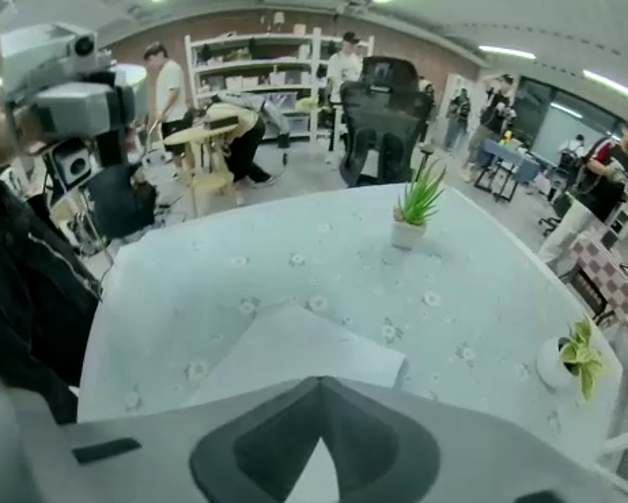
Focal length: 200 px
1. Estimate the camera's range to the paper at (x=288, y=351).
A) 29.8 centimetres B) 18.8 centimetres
B
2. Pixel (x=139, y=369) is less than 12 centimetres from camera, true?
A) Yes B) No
B
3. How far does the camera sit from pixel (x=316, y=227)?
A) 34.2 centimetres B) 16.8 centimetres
A
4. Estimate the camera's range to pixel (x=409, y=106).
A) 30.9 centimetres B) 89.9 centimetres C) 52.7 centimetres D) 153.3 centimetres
B
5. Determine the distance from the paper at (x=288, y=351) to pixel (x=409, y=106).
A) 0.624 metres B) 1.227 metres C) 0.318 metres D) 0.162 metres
B
